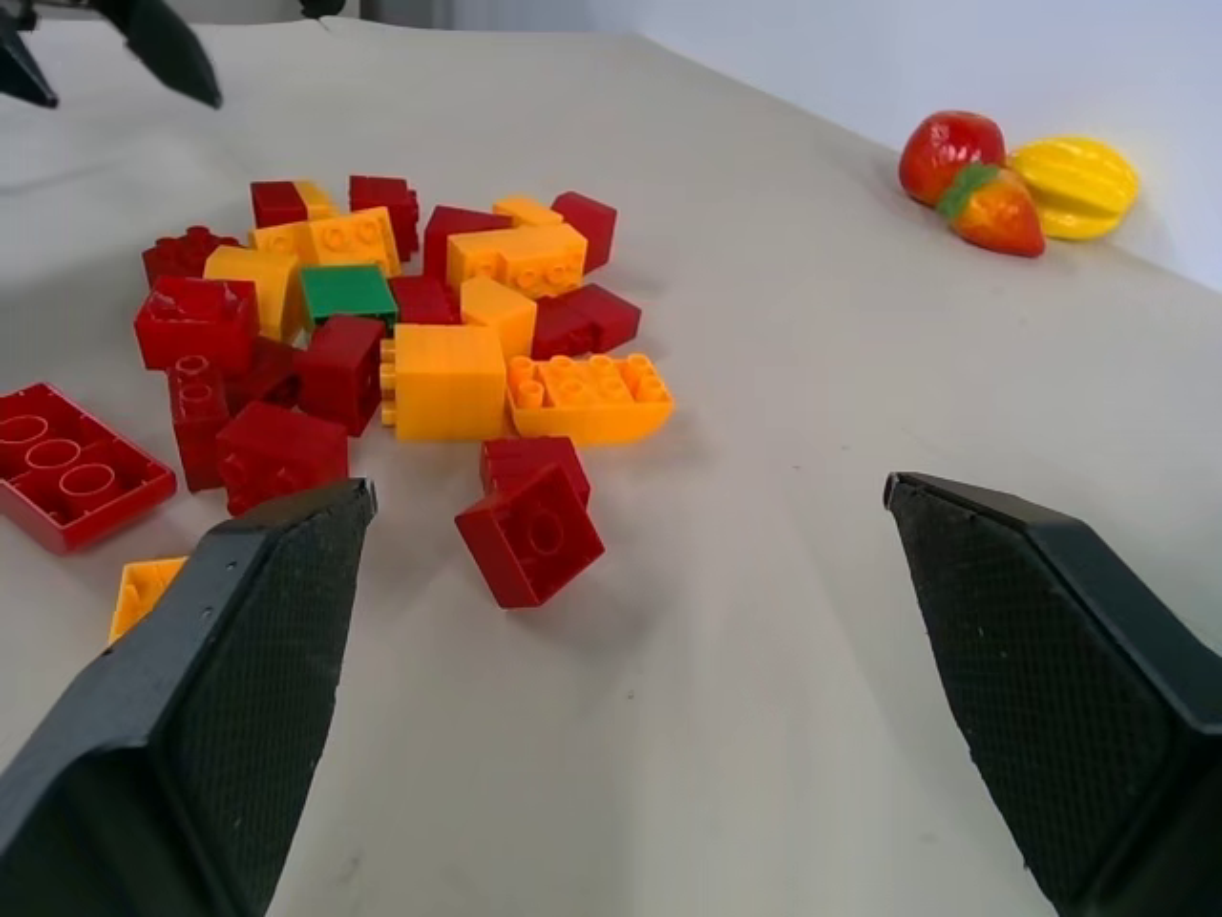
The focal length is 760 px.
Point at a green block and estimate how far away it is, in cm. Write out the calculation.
Position in the image: (346, 289)
Edge pixels: (302, 298), (394, 298)
Span in the image = 394 − 302 = 92 px
True span ≈ 3.3 cm
Depth = focal length × true span / span in the image = 760 × 3.3 / 92 = 27.3 cm
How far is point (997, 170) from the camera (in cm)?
51.2
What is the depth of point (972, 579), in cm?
8.2
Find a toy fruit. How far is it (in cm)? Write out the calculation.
Position in the image: (1014, 180)
Edge pixels: (957, 175), (1038, 256)
Span in the image = √((1038 − 957)² + (256 − 175)²) = 115 px
True span ≈ 7.9 cm
Depth = focal length × true span / span in the image = 760 × 7.9 / 115 = 52.2 cm
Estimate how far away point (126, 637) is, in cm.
6.2
